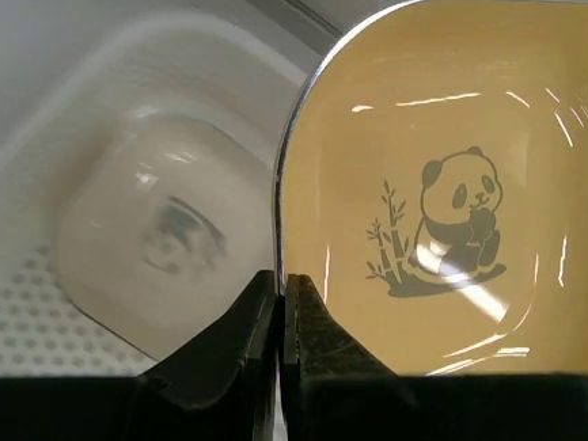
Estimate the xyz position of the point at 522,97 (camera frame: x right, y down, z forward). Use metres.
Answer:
(0.080, -0.043, 0.184)

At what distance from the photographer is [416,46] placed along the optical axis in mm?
167

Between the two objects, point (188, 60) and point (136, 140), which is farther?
point (136, 140)

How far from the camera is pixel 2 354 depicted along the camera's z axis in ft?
1.13

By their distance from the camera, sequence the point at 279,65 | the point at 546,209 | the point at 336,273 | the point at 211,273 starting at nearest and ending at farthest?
the point at 336,273 → the point at 546,209 → the point at 279,65 → the point at 211,273

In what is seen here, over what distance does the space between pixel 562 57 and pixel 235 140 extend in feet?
0.90

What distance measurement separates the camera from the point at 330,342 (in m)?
0.09

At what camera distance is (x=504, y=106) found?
0.601ft

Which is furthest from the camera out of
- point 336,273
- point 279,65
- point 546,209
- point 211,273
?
point 211,273

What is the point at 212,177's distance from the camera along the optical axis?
40.1 centimetres

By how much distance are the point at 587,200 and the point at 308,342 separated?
149 millimetres

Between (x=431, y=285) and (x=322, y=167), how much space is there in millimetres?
55

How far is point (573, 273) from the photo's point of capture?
0.638 ft

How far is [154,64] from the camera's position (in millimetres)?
374

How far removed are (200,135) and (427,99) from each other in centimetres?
26.1

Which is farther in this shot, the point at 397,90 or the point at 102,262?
the point at 102,262

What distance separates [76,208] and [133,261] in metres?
0.05

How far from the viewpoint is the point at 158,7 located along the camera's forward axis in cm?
41.6

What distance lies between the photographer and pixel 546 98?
185 millimetres

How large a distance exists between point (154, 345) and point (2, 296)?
0.10 metres

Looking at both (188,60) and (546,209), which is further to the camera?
(188,60)

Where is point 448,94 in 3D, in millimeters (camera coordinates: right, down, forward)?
(52, -42, 177)

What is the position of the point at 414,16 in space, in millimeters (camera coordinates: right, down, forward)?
(36, -60, 156)
